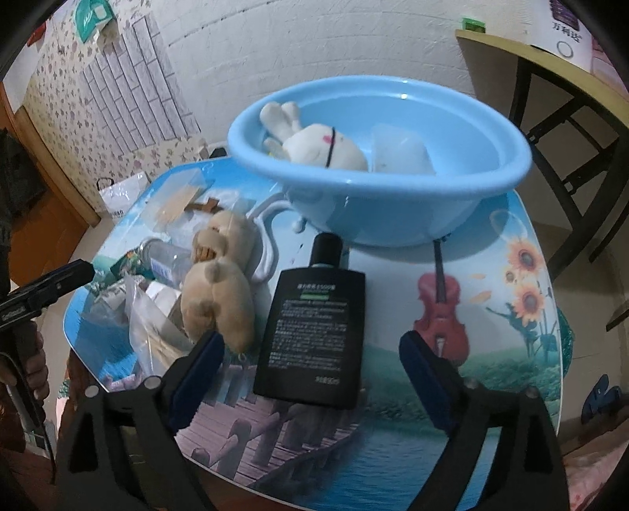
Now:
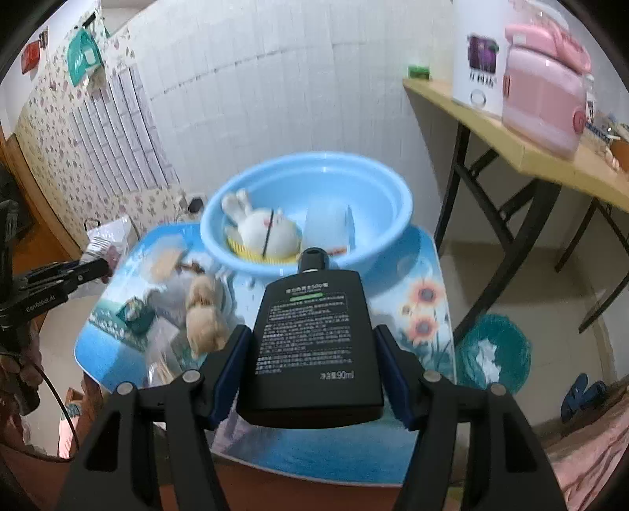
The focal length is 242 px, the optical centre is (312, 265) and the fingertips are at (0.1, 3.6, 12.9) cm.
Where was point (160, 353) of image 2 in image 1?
[149, 326]
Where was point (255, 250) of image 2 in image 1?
[312, 166]
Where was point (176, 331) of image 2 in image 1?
[176, 294]
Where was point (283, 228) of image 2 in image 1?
[349, 149]
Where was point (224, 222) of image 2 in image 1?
[263, 136]
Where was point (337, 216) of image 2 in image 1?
[413, 149]
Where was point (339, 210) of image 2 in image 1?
[416, 144]
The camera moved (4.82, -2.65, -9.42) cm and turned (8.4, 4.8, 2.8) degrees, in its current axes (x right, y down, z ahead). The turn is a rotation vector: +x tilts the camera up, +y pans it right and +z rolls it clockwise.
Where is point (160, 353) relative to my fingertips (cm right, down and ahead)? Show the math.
Same point in image 1: (149, 326)
Lens distortion: too large to triangulate
Estimated depth ≈ 22.1 cm
Right of the camera ≈ -17.3 cm
Down from the camera ≈ 9.9 cm
Offset = (right, down, depth) - fingertips = (-17.3, 9.9, 22.1) - (0.1, 3.6, 12.9) = (-17.4, 6.3, 9.2) cm
Between the fingers? no
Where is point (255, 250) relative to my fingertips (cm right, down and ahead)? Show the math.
Same point in image 1: (312, 166)
Lens distortion: small
With the camera's turn undone = (312, 166) rotated by (-8.4, -4.8, -2.8) degrees = (288, 206)
Parallax in y = 206 - 250 = -44 px
Pixels from centre = 206 - 265 = -59 px
Depth = (focal length · move down - pixels from centre · move ahead) / parallax = (242 · (-2.65) - (-59) · (-9.42)) / (-44) = (-641.3 - 555.78) / (-44) = -1197.08 / (-44) = 27.2 cm
Right of the camera ≈ -6.6 cm
Down from the camera ≈ -1.7 cm
Offset = (right, down, depth) - fingertips = (-6.6, -1.7, 27.2) - (0.1, 3.6, 12.9) = (-6.7, -5.3, 14.3) cm
Between the fingers? no
